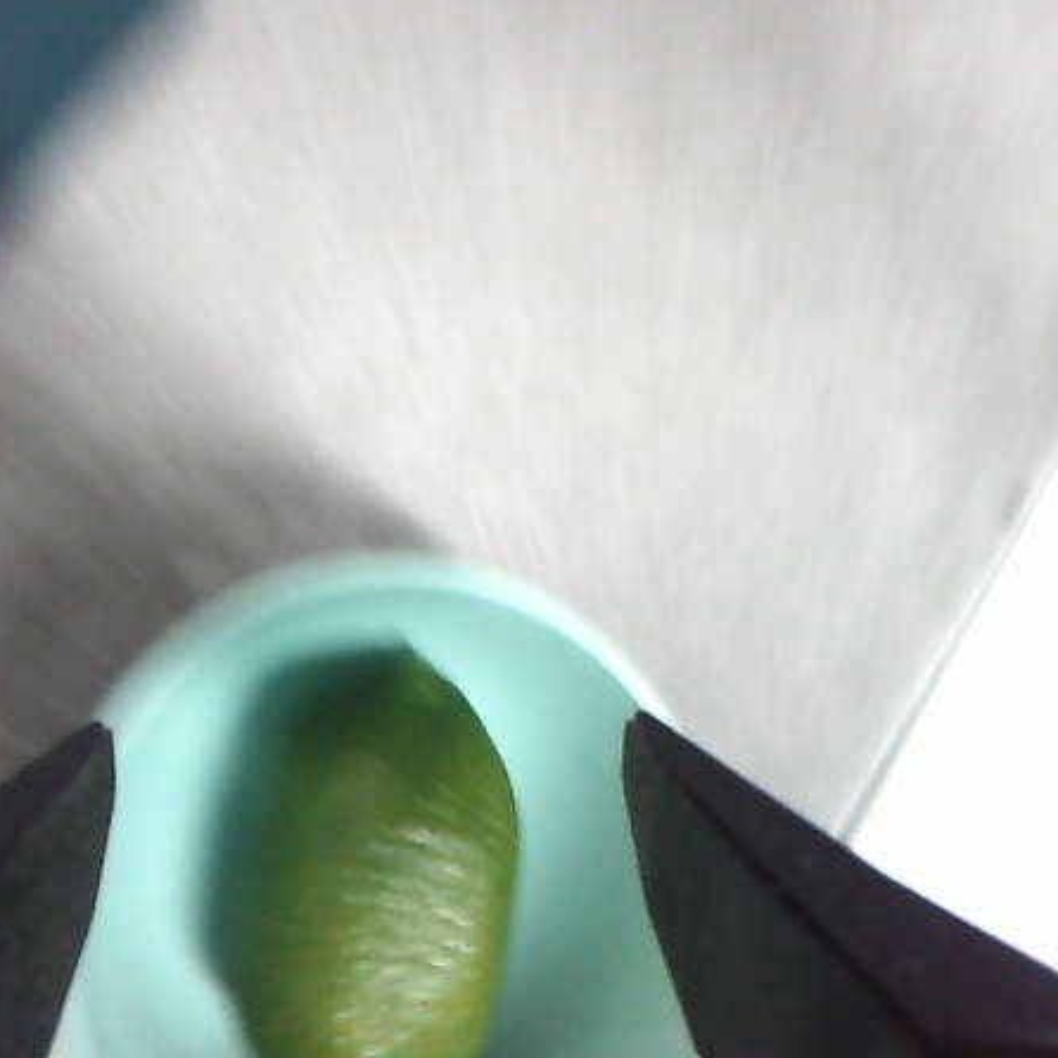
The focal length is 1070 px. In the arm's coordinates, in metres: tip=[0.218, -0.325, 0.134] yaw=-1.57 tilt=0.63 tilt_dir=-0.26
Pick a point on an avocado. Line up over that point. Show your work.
Avocado: at (380, 890)
Where the gripper would land: (301, 754)
Error right in the image: about 0.012 m
Error up in the image: about -0.023 m
Image right, in the arm's axes = (cos(yaw), sin(yaw)) = (cos(-1.57), sin(-1.57)) = (0.001, -1.000)
Image up, in the arm's axes = (-sin(yaw), cos(yaw)) = (1.000, 0.001)
Move = error right * image right + error up * image up = 0.012 * (0.001, -1.000) + (-0.023) * (1.000, 0.001) = (-0.023, -0.012) m
Goal = tip + move = (0.218, -0.325) + (-0.023, -0.012) = (0.195, -0.337) m
Distance to move = sqrt((-0.023)^2 + (-0.012)^2) = 0.026 m
Lined up to begin with (within 0.02 m)? 0.026 >= 0.02, so no
